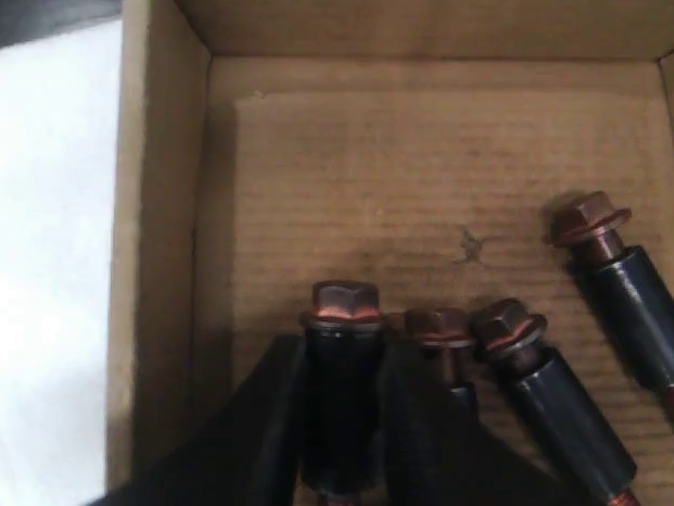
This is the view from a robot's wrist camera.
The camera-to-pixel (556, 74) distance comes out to 16.1 cm.
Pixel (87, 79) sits 15.1 cm from the camera.
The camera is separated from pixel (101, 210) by 14.7 cm.
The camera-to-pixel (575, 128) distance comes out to 15.9 cm.
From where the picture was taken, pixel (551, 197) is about 15.6 cm away.
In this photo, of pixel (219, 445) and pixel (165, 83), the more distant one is pixel (165, 83).
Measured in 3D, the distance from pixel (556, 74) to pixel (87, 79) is 13.7 cm.
